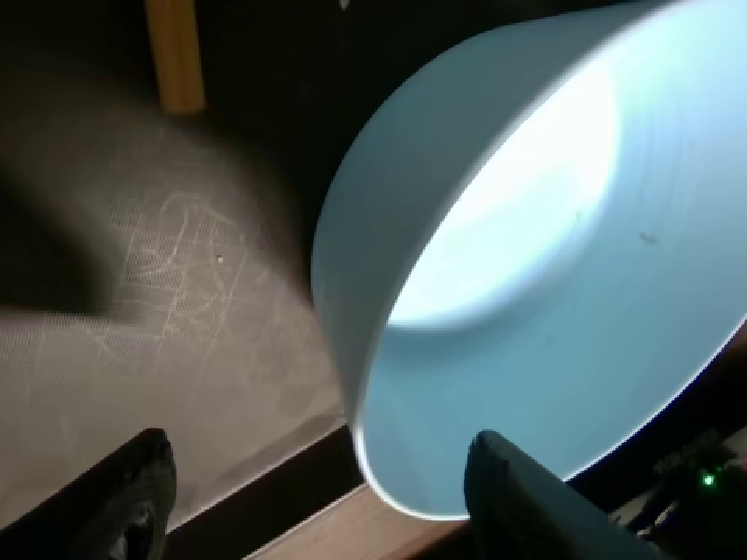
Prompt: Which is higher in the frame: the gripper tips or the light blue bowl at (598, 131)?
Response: The light blue bowl at (598, 131).

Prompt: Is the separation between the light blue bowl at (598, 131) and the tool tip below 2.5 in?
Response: No.

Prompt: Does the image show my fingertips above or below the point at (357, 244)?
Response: Below.

